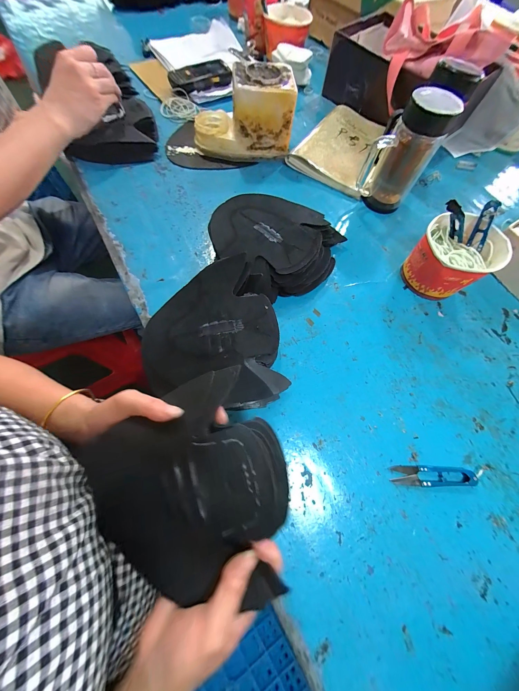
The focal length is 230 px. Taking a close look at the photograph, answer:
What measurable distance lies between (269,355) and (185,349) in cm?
11.2

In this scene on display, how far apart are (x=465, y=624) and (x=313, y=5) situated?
1540 mm

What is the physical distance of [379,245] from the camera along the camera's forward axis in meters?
0.441

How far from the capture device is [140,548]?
0.225 metres

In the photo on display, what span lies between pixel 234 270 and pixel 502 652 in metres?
0.518

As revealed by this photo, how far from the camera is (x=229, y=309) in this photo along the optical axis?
12.41 inches

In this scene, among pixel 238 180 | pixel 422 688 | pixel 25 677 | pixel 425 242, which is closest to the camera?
pixel 25 677

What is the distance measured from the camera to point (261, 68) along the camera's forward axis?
0.440 m

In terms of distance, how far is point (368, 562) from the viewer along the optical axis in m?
0.262

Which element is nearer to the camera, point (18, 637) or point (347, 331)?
point (18, 637)

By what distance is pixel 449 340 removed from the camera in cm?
37.4

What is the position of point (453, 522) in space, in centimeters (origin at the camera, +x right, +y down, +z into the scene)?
(23.4, 21.3, 28.1)

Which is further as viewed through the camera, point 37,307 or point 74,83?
point 37,307

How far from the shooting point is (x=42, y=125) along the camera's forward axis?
367 mm

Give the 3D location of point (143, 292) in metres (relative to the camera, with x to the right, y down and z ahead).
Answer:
(-0.184, -0.084, 0.371)

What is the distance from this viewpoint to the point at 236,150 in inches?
19.22

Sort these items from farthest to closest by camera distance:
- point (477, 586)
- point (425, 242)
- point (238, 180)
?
point (238, 180), point (425, 242), point (477, 586)

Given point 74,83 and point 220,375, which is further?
point 74,83

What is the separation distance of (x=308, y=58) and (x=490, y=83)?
1.458 ft

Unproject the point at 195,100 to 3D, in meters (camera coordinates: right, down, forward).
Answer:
(-0.159, -0.605, 0.573)

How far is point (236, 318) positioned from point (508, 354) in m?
0.434

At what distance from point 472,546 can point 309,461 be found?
20.8cm

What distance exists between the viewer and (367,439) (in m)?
0.310
